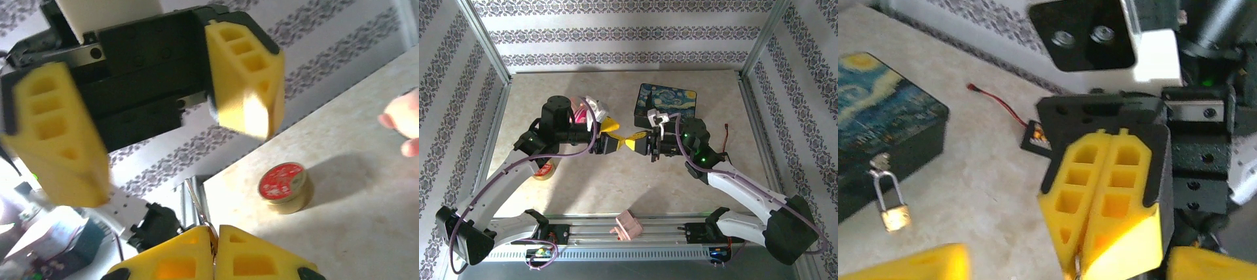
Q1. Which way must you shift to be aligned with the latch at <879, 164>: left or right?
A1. Left

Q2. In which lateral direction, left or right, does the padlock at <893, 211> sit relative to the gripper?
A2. Left

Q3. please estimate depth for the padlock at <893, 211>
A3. Roughly 38.4 cm

